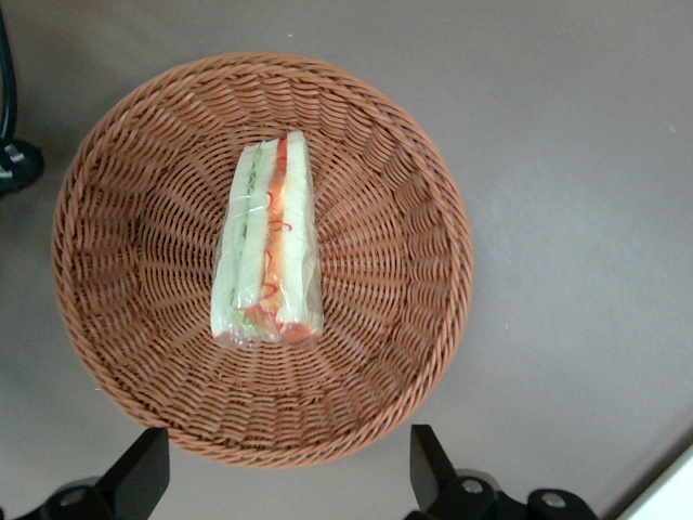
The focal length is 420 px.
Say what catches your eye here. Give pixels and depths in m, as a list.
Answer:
- sandwich [267, 247]: 0.238 m

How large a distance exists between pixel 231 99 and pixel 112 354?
0.205m

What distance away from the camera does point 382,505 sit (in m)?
0.380

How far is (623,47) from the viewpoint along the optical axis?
310 mm

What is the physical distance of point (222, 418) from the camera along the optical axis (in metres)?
0.329

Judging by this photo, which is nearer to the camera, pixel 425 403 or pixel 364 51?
pixel 364 51

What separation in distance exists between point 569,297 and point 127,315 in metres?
0.353

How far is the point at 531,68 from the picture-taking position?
0.313 metres

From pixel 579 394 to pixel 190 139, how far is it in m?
0.379

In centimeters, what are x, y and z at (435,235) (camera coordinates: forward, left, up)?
(29.4, -6.0, 2.1)

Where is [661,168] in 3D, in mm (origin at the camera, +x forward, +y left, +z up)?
(324, -242, 75)

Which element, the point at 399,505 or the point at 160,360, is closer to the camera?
the point at 160,360

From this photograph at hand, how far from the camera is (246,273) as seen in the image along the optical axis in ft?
0.753

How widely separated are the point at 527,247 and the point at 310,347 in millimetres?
192

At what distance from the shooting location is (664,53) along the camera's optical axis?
310 millimetres

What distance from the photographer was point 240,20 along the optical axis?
1.019ft

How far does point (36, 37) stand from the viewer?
0.315 m

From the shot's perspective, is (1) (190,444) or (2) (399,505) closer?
(1) (190,444)
